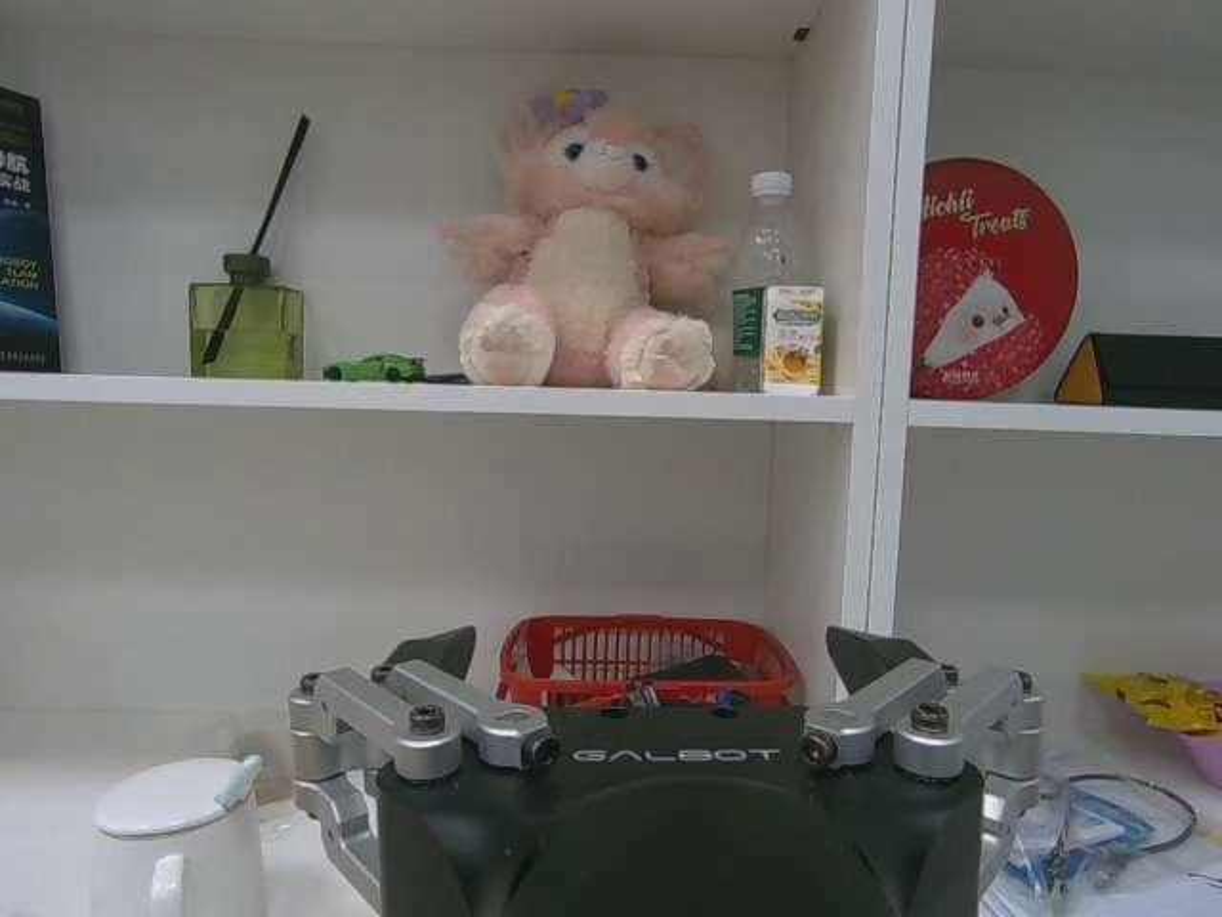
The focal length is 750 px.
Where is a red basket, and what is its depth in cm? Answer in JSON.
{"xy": [648, 656], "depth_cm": 76.5}
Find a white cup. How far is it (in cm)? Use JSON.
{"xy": [170, 835], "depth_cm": 41.7}
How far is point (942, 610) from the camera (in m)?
0.78
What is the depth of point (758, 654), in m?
0.73
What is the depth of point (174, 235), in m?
0.72
